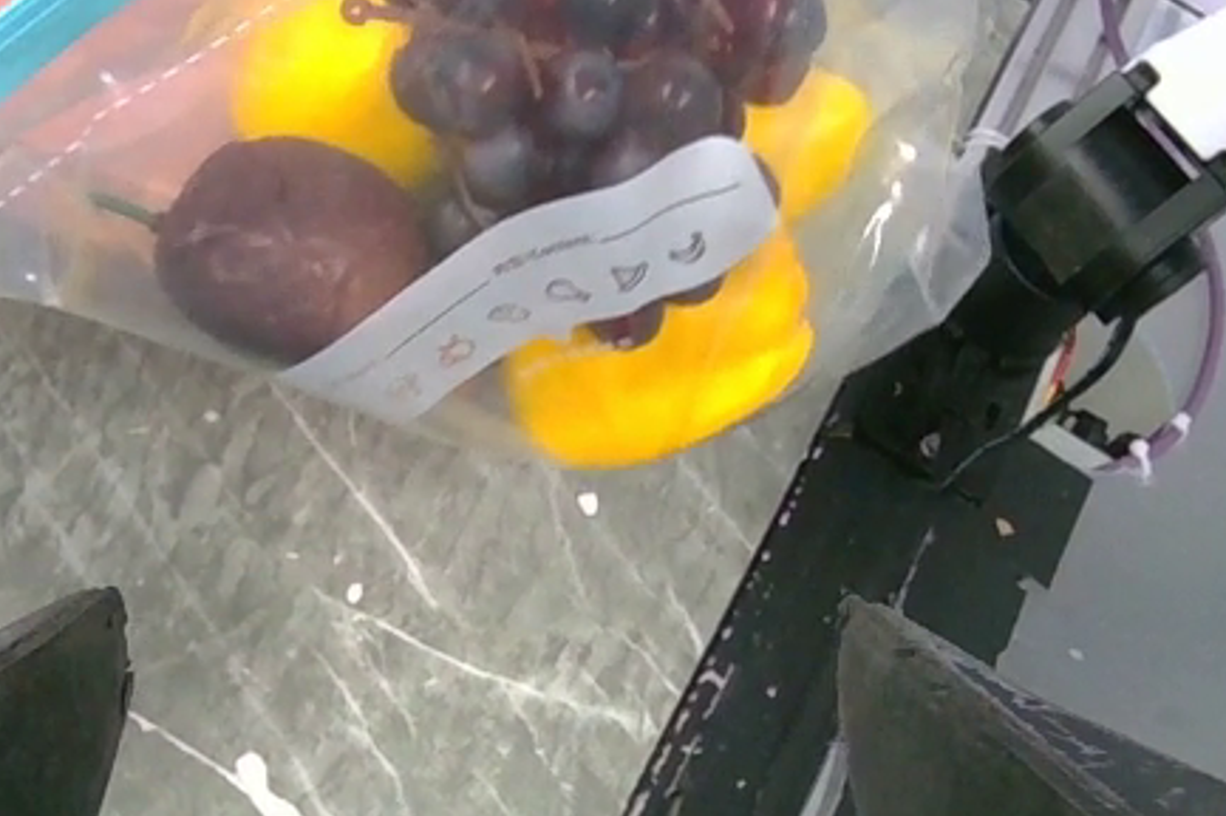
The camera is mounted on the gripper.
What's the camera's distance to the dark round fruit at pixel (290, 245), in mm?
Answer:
Approximately 280 mm
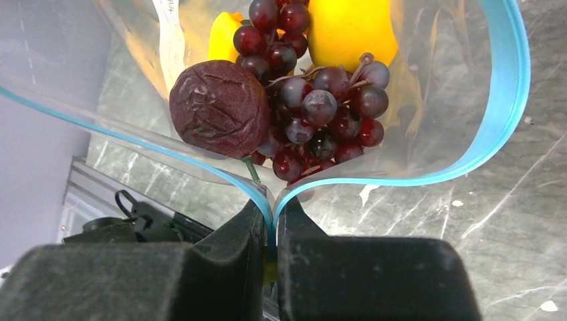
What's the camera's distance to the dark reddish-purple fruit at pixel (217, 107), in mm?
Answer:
Approximately 145 mm
